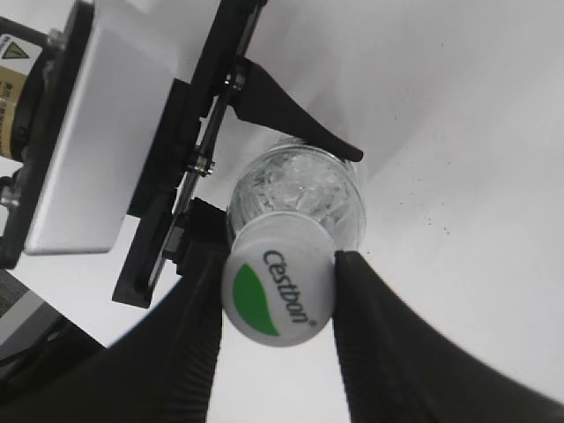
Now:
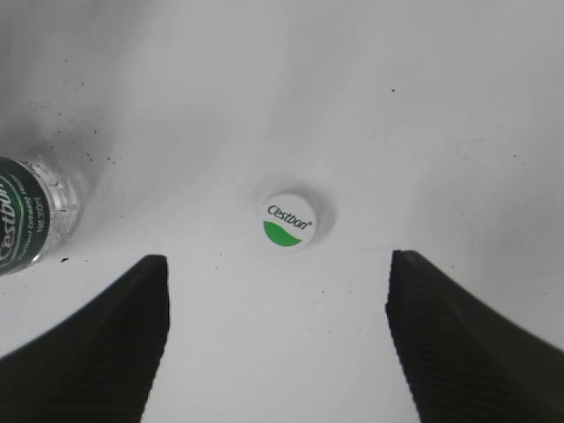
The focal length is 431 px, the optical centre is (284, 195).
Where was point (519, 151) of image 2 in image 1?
out of view
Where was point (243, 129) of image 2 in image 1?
out of view
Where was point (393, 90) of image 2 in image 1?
out of view
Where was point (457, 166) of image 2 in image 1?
out of view
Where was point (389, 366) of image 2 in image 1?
out of view
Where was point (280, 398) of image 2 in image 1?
out of view
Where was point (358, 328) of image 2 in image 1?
out of view
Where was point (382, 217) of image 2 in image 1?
out of view
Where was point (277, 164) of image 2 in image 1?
out of view
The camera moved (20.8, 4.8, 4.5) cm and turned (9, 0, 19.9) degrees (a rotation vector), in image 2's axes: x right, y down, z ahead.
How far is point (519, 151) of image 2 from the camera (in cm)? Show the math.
Match in image 1: out of view, so can't triangulate
Estimated depth ≈ 21.2 cm
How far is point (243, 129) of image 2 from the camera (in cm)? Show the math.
Match in image 1: out of view, so can't triangulate
Estimated depth ≈ 22.1 cm
